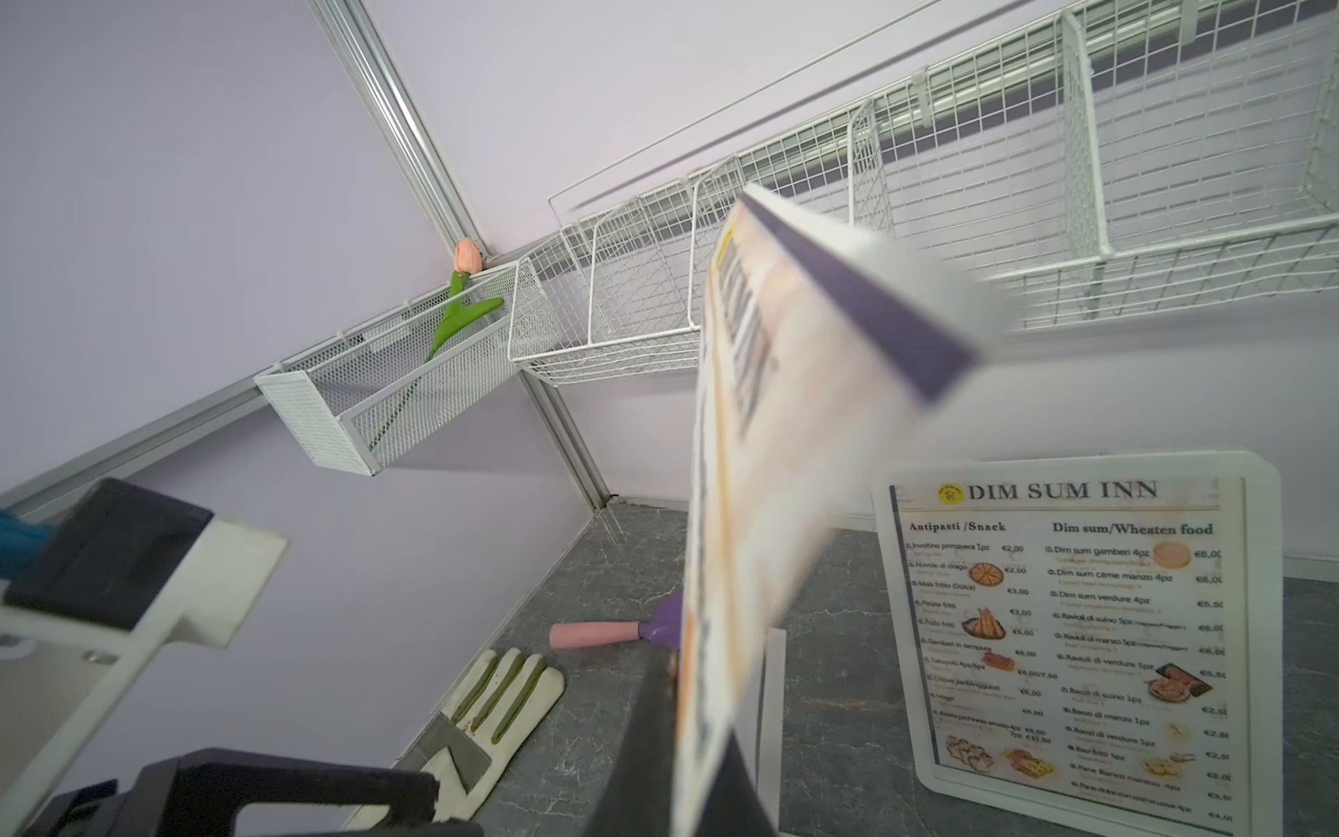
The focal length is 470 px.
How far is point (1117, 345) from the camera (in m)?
0.36
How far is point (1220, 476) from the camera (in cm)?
21.4
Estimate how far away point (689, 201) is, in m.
0.46
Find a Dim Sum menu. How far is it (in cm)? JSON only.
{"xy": [1062, 579], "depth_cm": 25.3}
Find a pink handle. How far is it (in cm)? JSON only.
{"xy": [569, 635], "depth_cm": 52.6}
